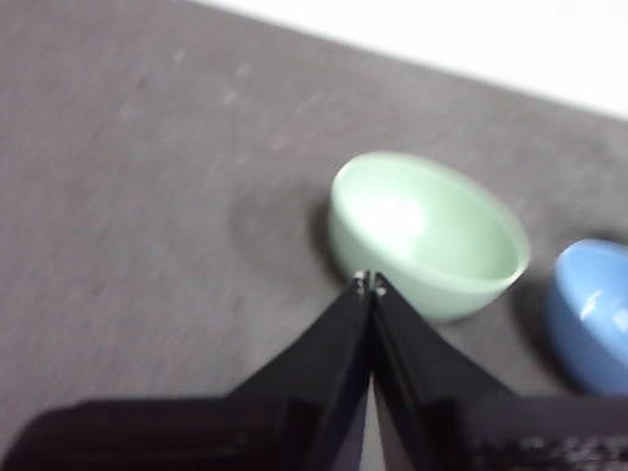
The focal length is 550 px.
What is the fingertip distance to the green bowl at <411, 221>? Answer in cm. -> 29.6 centimetres.
